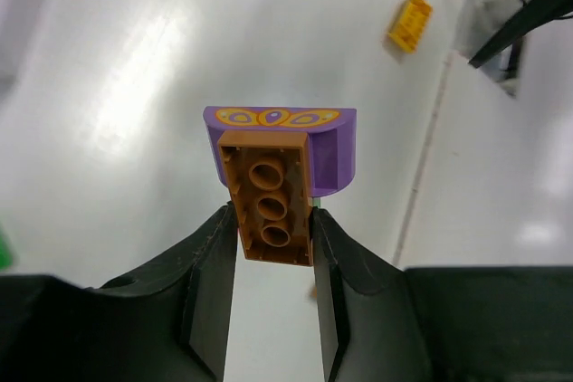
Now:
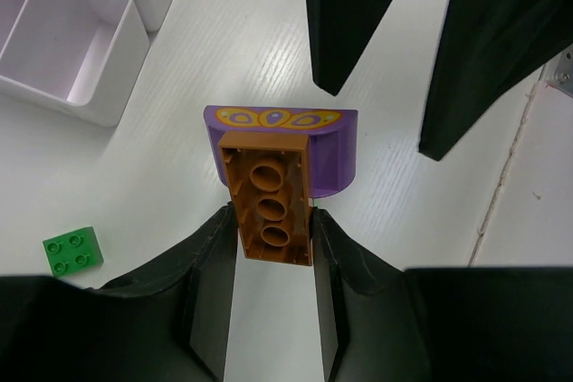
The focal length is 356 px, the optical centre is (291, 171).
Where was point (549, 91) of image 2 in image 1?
[462, 61]
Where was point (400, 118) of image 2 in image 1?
[346, 80]
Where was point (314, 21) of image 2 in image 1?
moved
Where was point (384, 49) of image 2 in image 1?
[329, 8]
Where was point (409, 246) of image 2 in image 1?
[359, 207]
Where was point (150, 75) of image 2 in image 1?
[62, 16]
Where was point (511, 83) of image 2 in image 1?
moved
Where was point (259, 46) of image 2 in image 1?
out of view
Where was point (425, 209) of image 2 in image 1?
[371, 170]
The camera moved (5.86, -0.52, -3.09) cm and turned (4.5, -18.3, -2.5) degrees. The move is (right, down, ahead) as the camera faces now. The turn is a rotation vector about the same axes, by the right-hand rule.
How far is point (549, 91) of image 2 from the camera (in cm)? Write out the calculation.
Match in image 1: (462, 61)
Lens distortion: small
Without the rotation = (462, 61) rotated by (-4.5, 18.3, 2.5) degrees = (633, 80)
Shift in x = 633 - 549 = 84 px
Pixels from centre = 633 - 291 = 342 px
Depth = (focal length * move right - pixels from centre * move ahead) / shift = (356 * 5.86 - 342 * (-3.09)) / 84 = (2086.16 - (-1056.78)) / 84 = 3142.94 / 84 = 37.4 cm
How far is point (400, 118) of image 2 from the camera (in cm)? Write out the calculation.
Match in image 1: (346, 80)
Lens distortion: small
Without the rotation = (346, 80) rotated by (-4.5, 18.3, 2.5) degrees = (475, 107)
Shift in x = 475 - 400 = 75 px
Pixels from centre = 475 - 291 = 184 px
Depth = (focal length * move right - pixels from centre * move ahead) / shift = (356 * 5.86 - 184 * (-3.09)) / 75 = (2086.16 - (-568.56)) / 75 = 2654.72 / 75 = 35.4 cm
